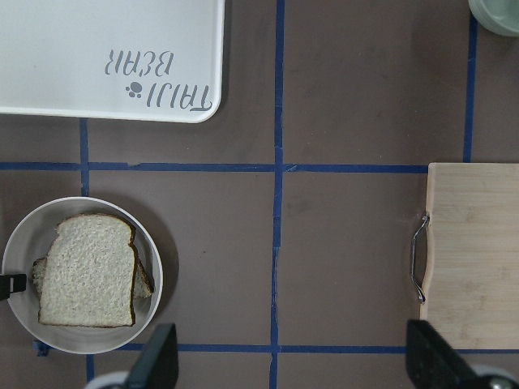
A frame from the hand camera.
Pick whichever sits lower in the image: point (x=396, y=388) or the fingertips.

point (x=396, y=388)

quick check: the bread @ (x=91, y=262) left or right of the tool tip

left

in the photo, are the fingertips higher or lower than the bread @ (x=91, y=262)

lower

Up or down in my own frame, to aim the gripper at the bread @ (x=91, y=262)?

down

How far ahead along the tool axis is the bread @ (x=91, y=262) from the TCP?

roughly 11.2 in

